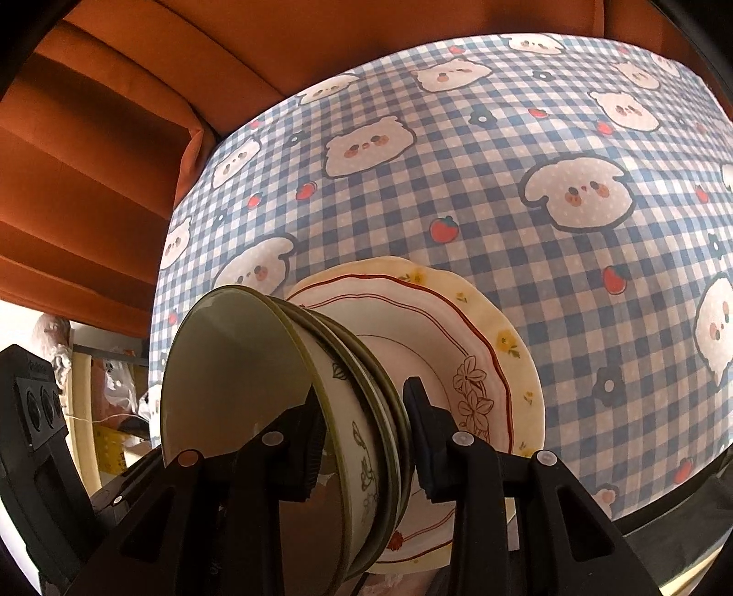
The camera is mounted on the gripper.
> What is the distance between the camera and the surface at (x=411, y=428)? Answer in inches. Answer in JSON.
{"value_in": 3.7}
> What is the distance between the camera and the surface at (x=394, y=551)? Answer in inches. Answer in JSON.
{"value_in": 4.7}
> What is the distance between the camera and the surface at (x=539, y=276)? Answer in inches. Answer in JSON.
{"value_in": 6.8}
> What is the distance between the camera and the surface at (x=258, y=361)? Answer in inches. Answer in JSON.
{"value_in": 5.3}
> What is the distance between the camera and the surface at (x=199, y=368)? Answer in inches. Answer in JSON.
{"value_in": 5.0}
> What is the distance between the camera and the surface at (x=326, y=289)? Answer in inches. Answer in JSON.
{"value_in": 6.6}
